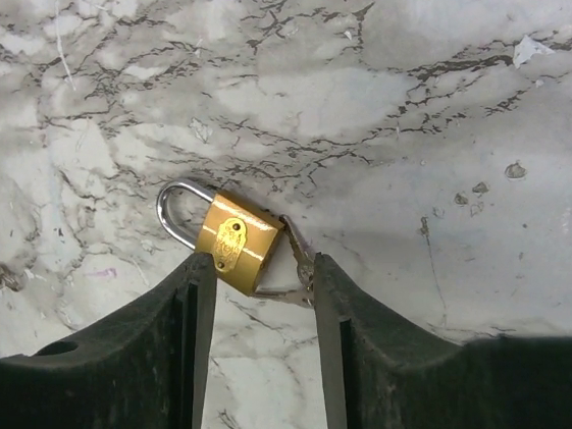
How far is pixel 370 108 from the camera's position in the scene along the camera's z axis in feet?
0.518

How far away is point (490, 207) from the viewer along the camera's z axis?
15.2 centimetres

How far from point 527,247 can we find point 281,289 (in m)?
0.098

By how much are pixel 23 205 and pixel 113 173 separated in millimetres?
75

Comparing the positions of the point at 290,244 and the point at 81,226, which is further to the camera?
the point at 81,226

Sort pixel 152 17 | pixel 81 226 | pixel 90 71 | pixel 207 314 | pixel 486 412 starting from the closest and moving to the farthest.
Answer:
pixel 486 412, pixel 207 314, pixel 152 17, pixel 90 71, pixel 81 226

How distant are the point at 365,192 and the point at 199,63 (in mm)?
85

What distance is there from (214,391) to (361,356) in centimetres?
18.3

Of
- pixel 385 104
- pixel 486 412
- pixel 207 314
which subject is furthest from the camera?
pixel 385 104

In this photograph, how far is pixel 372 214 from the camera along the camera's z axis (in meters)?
0.169

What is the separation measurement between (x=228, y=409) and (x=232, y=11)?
191 millimetres

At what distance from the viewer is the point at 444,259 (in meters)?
0.164

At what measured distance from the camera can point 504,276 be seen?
157 millimetres

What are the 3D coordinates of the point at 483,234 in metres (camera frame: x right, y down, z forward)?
(0.069, 0.007, 0.156)

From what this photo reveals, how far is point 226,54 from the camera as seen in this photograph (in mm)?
173

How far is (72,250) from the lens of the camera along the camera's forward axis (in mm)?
244

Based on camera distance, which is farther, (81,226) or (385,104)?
(81,226)

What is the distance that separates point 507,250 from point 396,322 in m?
0.086

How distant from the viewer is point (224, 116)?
18.2 centimetres

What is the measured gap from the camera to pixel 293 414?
21.5 centimetres

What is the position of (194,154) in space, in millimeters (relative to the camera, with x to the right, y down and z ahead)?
(-40, -26, 193)

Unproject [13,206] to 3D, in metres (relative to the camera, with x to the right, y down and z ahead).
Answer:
(-0.158, -0.005, 0.253)

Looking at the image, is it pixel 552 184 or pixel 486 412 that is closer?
pixel 486 412
